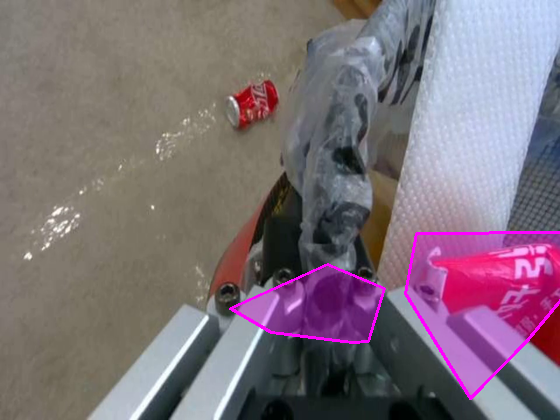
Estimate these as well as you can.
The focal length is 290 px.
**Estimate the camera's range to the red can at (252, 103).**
65.3 centimeters

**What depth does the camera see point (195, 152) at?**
57.9 centimeters

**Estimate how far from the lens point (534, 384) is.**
6.1 centimeters

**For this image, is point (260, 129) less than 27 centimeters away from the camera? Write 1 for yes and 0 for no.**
0

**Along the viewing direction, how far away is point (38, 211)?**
43.5 centimeters

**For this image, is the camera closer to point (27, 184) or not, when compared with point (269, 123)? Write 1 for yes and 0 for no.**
1

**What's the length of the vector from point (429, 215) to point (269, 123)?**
58.9 centimeters

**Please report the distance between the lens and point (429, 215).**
12.8 centimeters

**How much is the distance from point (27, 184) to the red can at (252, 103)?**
42.1 centimeters

